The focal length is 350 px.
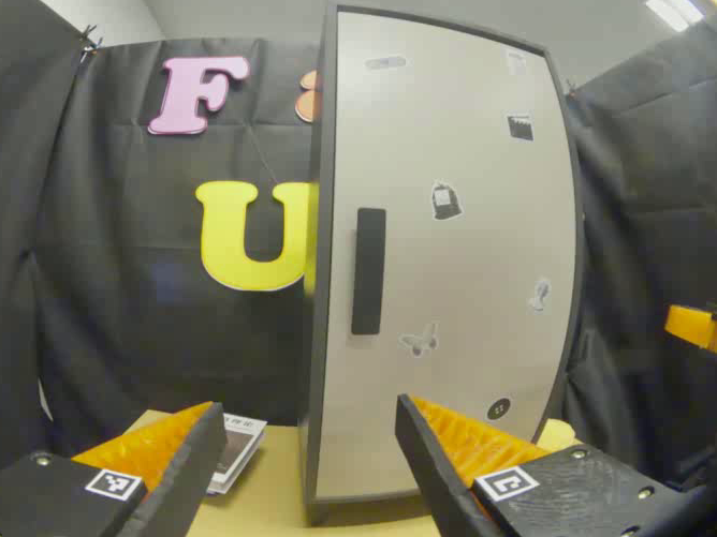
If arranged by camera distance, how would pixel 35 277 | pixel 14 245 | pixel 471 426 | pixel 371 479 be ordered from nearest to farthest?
pixel 471 426 → pixel 371 479 → pixel 14 245 → pixel 35 277

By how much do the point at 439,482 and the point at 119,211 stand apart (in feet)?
3.273

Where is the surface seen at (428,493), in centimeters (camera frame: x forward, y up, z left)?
(9.2, -8.8, -2.8)

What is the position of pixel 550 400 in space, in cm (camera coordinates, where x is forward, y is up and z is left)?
(45.5, -24.4, -31.6)

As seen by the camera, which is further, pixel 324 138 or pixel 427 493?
pixel 324 138

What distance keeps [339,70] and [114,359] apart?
0.972 meters

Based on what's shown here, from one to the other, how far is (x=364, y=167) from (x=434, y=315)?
0.213m

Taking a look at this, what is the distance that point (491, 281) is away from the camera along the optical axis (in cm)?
41.6

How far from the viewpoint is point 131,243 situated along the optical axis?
0.777 metres

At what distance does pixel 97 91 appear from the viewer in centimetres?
72.0

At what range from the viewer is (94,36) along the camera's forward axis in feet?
2.360

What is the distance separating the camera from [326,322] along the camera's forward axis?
0.382 metres

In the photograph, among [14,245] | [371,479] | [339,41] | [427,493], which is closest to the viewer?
[427,493]

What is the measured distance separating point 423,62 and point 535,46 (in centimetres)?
25.5

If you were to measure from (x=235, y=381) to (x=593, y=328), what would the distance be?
114.7 cm

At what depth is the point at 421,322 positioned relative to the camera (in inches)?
15.77

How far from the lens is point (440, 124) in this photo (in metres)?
0.388

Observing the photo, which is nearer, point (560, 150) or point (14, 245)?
point (560, 150)

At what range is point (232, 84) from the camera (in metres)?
0.861

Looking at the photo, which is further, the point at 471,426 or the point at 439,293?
the point at 439,293

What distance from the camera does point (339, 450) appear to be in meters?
0.403

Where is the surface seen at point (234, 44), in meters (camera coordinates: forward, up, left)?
(0.865, 0.857, 0.390)

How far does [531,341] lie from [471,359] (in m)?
0.102
